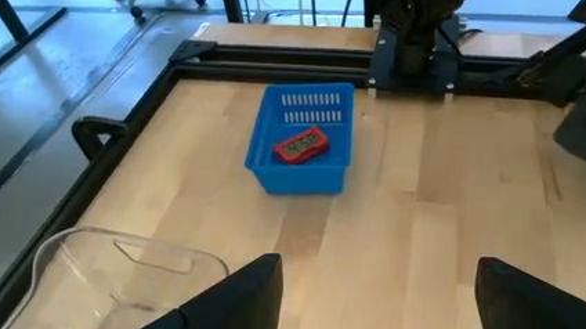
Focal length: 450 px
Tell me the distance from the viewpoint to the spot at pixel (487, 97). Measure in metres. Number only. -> 0.605
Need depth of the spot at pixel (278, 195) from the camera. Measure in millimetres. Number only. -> 526
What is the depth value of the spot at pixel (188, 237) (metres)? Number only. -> 0.500
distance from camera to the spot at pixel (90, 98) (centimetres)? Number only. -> 231.7
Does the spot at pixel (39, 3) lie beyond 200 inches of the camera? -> No
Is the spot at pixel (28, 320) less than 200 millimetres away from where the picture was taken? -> No
